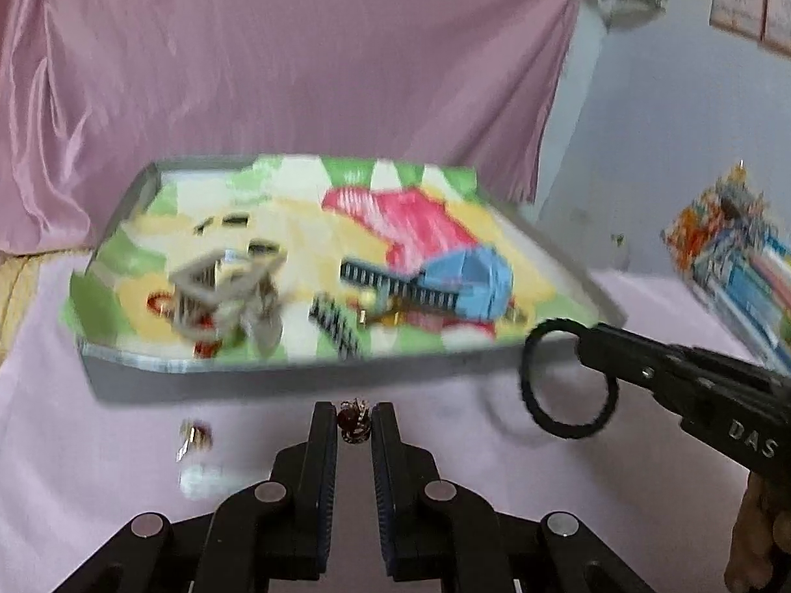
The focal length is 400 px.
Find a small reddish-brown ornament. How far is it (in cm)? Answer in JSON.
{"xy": [352, 423], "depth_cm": 12.3}
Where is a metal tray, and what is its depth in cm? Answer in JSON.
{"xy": [145, 370], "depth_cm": 15.0}
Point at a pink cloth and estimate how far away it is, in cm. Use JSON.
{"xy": [98, 483], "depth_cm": 13.1}
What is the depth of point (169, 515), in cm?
13.1
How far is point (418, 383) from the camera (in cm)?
21.0
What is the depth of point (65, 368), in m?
0.168
